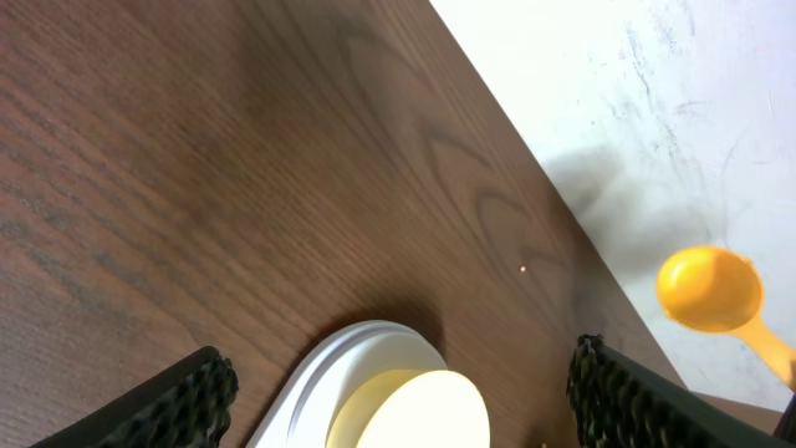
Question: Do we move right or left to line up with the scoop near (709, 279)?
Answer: right

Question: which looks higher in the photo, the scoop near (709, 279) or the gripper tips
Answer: the scoop near (709, 279)

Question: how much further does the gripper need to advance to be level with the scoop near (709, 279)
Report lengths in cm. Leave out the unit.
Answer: 17.8

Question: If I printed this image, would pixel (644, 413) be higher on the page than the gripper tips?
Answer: no

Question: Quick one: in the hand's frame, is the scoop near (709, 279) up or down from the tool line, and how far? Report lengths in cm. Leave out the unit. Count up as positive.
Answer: -9.4

